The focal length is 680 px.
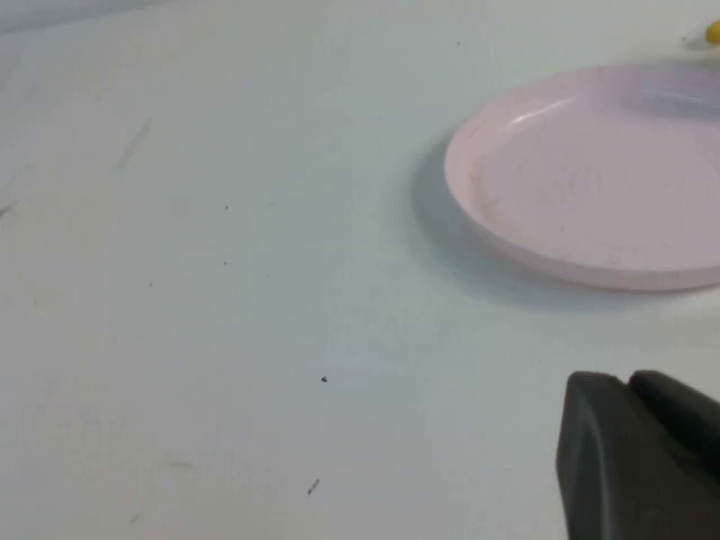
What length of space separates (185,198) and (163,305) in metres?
0.100

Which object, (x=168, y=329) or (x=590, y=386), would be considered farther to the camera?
(x=168, y=329)

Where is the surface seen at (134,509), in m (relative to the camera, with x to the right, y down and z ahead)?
(-0.086, 0.089, 0.266)

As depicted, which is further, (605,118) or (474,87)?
(474,87)

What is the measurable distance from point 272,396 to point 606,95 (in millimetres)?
272

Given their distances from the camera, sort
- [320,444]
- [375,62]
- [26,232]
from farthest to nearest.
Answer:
1. [375,62]
2. [26,232]
3. [320,444]

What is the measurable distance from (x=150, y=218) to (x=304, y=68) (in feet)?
0.654

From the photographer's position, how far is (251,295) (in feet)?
1.142

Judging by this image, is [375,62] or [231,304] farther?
[375,62]

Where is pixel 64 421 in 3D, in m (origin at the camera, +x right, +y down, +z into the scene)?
(-0.131, 0.064, 0.308)

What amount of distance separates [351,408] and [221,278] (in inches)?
4.76

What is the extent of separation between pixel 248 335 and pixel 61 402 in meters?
0.090

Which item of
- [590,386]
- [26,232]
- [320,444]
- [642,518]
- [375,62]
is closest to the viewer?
[642,518]

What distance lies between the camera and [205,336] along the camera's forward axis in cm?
33.2

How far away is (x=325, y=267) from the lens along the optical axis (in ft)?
1.160

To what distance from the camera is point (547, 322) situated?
0.296 m

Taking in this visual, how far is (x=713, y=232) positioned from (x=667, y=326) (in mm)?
64

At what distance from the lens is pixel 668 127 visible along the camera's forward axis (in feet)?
1.251

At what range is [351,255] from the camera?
35.7cm

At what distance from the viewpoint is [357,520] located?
9.60 inches

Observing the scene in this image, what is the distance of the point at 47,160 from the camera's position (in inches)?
19.92

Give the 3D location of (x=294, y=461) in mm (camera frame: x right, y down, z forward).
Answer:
(-24, 72, 268)

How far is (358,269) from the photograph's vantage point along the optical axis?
13.66 inches
